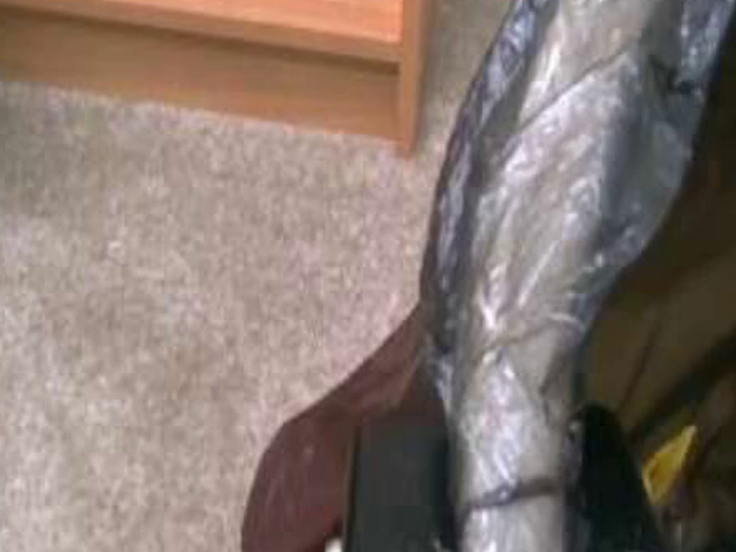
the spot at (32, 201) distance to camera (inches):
22.6
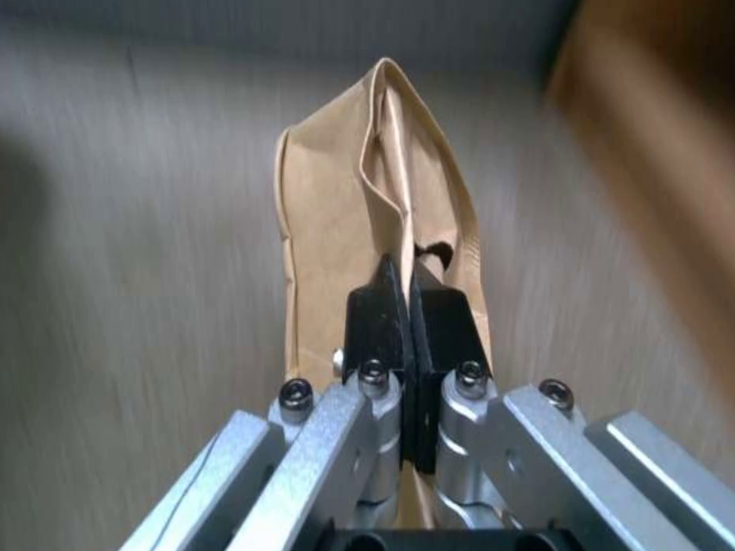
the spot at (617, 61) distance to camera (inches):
10.9
